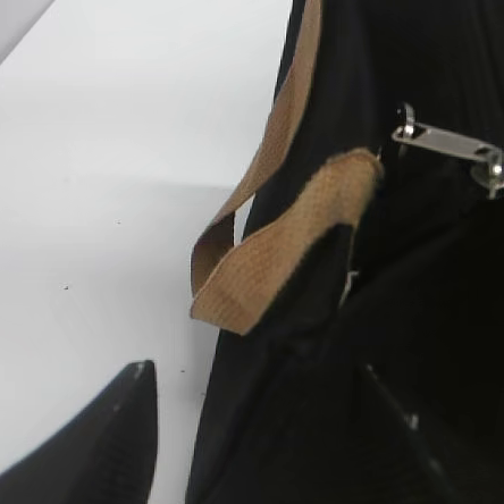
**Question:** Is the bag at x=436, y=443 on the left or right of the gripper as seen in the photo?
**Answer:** Right

